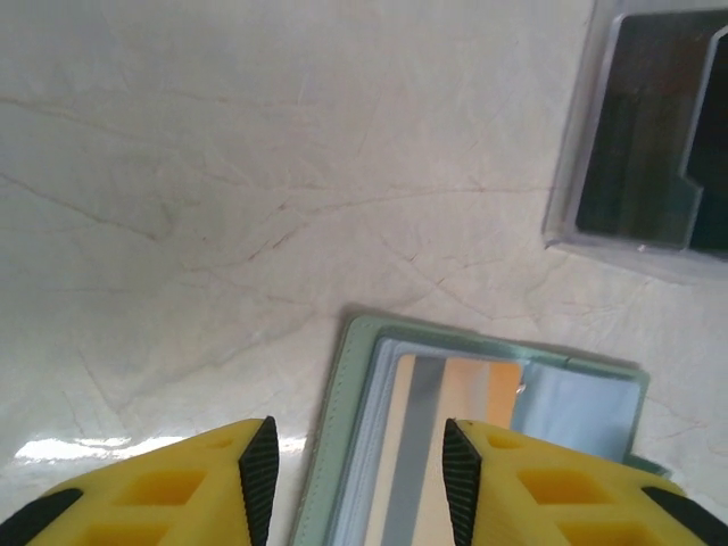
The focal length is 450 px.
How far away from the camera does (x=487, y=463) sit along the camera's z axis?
69 millimetres

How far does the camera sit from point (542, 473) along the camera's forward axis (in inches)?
2.69

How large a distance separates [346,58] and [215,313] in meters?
0.091

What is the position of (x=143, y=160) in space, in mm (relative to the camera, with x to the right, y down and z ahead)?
(-60, -32, 126)

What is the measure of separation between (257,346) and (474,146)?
0.348 ft

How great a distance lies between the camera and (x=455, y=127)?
0.530 feet

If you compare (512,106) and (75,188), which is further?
(512,106)

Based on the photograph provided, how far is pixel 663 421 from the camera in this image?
227 mm

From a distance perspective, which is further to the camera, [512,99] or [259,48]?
[512,99]

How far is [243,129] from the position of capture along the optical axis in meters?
0.135

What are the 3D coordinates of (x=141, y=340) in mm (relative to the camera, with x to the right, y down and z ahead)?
(-64, 20, 131)

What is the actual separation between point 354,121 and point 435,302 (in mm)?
71

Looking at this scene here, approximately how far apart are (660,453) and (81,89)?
293 mm

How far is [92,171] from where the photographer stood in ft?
0.398

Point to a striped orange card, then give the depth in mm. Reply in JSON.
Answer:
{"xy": [455, 389], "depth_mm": 167}

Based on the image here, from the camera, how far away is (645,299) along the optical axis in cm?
21.1

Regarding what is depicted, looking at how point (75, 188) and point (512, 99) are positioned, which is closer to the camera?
point (75, 188)

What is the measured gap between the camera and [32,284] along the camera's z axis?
0.119m
